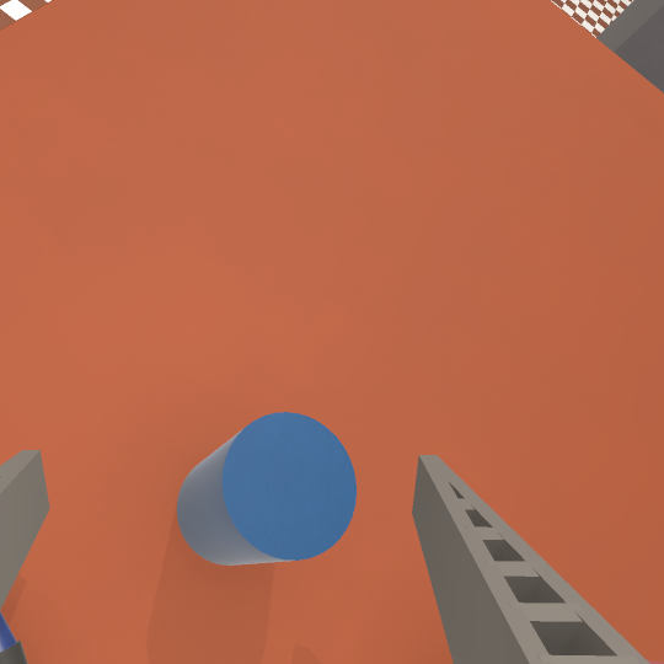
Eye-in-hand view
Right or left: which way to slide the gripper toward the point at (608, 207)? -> right
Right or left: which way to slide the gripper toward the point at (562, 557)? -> right
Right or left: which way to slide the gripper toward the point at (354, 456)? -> right
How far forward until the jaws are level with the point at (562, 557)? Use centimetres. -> 5.2 centimetres
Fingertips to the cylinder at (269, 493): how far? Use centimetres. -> 1.0 centimetres
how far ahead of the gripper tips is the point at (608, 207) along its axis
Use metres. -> 0.187 metres
